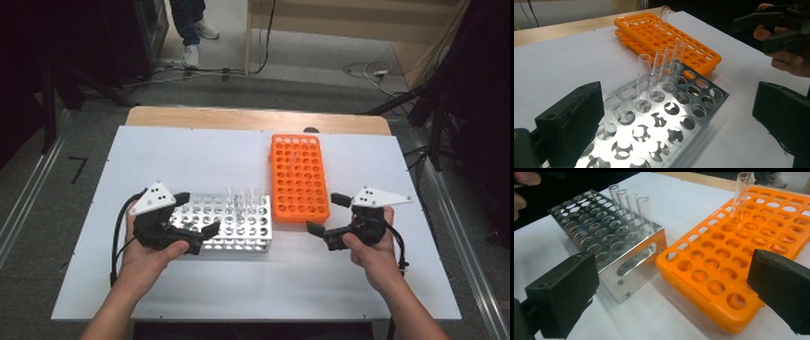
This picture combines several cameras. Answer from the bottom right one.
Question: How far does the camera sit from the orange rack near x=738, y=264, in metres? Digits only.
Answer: 0.177

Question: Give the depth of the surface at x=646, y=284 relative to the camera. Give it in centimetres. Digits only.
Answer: 23.3

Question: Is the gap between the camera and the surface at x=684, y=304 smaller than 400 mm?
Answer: yes

